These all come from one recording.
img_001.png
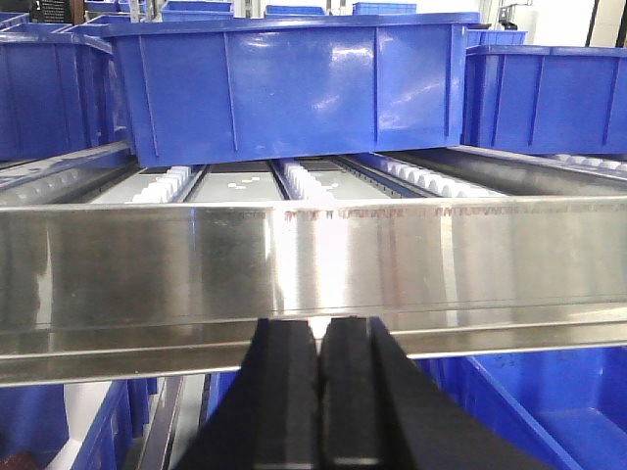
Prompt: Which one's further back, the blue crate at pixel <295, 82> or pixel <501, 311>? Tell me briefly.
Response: The farther one is the blue crate at pixel <295, 82>.

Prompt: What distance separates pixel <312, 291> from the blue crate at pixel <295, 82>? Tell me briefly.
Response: approx 40.6 cm

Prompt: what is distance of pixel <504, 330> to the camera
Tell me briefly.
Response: Pixel <504, 330> sits about 30.1 cm away.

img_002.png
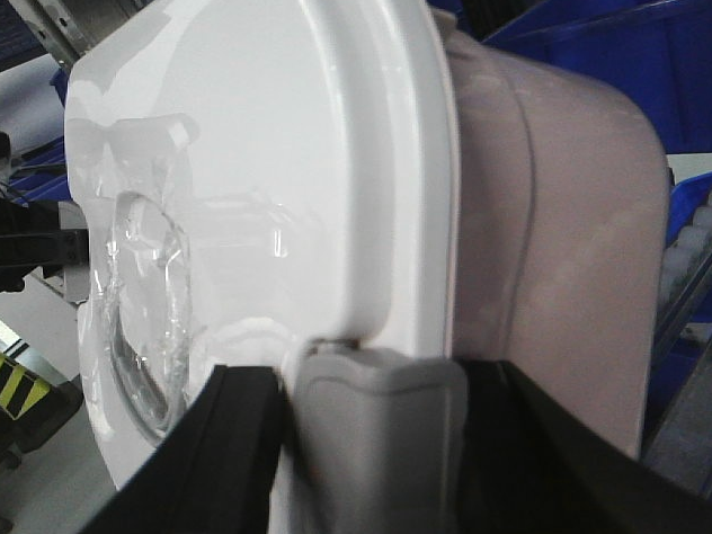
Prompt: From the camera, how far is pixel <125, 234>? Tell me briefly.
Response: That's 18.5 cm.

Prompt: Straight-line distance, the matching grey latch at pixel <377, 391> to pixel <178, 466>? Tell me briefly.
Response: About 3.0 cm, straight-line.

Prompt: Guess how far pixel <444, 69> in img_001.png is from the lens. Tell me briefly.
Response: About 64.3 cm from the camera.

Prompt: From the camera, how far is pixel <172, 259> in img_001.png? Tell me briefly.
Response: That's 25.7 cm.

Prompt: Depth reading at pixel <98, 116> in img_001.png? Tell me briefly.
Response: 80.4 cm.

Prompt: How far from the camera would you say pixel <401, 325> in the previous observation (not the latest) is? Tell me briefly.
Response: Around 28.8 cm.

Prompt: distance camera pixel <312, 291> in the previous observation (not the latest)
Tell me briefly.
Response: Close to 27.3 cm.

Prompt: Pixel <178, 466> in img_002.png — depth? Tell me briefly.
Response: I'd estimate 7.7 cm.

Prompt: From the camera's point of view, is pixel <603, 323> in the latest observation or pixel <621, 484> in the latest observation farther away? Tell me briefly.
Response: That's pixel <603, 323> in the latest observation.

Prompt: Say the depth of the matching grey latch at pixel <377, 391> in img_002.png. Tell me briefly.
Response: Depth: 8.5 cm.

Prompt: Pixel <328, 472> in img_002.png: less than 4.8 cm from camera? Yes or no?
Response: No

